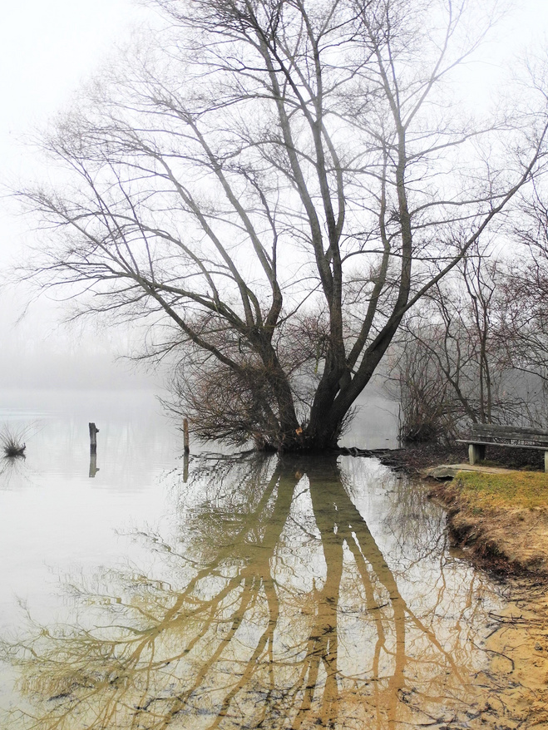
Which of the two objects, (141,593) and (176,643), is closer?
(176,643)

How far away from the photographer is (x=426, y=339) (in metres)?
19.4

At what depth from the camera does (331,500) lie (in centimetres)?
1129

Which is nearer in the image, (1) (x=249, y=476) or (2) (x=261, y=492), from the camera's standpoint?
(2) (x=261, y=492)

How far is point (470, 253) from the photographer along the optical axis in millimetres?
16774

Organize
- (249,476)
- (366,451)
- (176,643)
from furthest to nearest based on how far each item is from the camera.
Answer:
(366,451)
(249,476)
(176,643)

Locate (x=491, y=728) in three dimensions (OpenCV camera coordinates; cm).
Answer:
(117, 197, 337)

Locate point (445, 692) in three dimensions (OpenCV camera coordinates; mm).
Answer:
(1053, 2013, 3832)

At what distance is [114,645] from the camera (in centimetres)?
473

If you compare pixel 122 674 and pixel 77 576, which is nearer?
pixel 122 674

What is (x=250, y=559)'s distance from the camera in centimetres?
730

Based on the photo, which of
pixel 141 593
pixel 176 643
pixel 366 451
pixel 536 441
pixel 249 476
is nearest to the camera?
pixel 176 643

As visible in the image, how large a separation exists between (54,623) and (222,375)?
11.6 metres

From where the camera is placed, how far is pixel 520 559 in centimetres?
633

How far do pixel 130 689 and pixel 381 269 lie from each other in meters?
13.8

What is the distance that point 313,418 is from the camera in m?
18.1

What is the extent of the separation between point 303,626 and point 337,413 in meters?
13.0

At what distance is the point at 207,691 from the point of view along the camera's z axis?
3909 mm

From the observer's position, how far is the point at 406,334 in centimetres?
2070

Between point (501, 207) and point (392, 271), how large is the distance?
3.76 m

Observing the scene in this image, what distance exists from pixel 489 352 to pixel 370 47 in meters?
7.94

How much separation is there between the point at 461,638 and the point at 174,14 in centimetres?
1404

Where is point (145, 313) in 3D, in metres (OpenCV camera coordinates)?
(-3.33, -1.34, 16.39)
